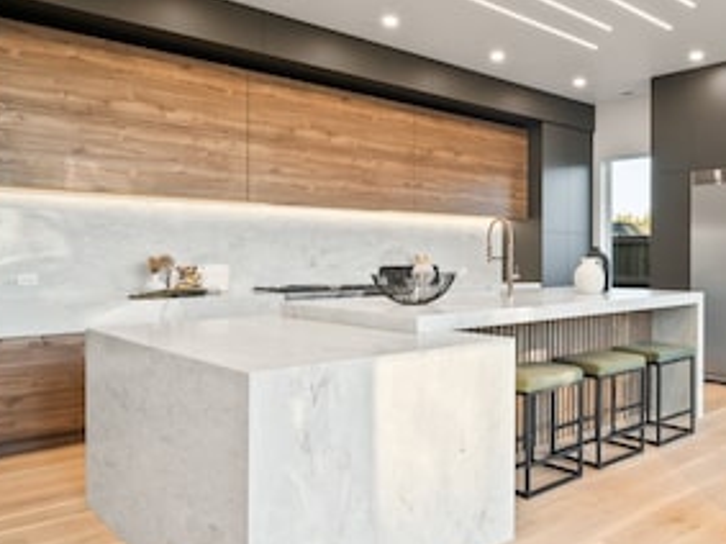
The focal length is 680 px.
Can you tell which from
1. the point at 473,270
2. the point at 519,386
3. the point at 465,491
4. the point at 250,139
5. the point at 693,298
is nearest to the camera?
the point at 465,491

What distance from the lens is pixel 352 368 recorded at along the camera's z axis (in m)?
2.17

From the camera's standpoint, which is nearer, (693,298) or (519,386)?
(519,386)

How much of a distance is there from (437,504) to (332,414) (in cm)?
57

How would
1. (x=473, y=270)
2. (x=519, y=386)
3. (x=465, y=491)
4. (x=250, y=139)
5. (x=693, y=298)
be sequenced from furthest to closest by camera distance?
(x=473, y=270)
(x=250, y=139)
(x=693, y=298)
(x=519, y=386)
(x=465, y=491)

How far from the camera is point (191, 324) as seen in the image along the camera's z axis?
10.9 feet

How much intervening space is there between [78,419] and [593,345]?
3.10 metres

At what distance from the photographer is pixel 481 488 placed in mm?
2505

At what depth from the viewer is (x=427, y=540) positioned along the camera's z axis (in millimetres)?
2369

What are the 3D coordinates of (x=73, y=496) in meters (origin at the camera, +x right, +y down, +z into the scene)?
(-1.27, 1.03, 3.57)

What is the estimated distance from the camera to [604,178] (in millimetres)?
7150

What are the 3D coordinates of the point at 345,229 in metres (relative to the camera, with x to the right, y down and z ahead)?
(-0.08, -0.36, 5.92)

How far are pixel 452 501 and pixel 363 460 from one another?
0.45 metres

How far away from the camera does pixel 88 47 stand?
4640mm

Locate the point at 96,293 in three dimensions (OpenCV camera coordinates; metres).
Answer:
(-1.59, 0.13, 4.80)

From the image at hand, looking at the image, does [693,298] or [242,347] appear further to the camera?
[693,298]

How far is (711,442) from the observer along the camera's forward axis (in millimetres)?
3727

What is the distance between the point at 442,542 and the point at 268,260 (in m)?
3.44

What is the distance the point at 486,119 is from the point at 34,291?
4033 millimetres

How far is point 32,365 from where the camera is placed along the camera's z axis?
4.41 m

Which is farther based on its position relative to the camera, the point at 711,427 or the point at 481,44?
the point at 481,44

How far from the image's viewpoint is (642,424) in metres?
3.65

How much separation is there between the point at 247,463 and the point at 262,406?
0.51 feet
